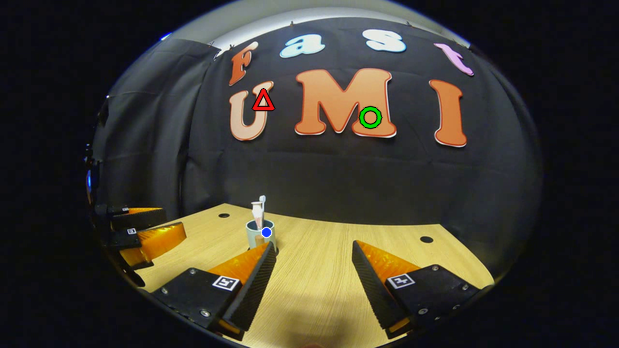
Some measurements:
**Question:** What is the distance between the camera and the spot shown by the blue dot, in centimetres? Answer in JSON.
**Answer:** {"answer_cm": 35.3}

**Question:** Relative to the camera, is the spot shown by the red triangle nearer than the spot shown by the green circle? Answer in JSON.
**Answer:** {"answer": false}

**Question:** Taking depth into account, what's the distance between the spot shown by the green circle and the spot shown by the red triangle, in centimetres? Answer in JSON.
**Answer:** {"answer_cm": 43.3}

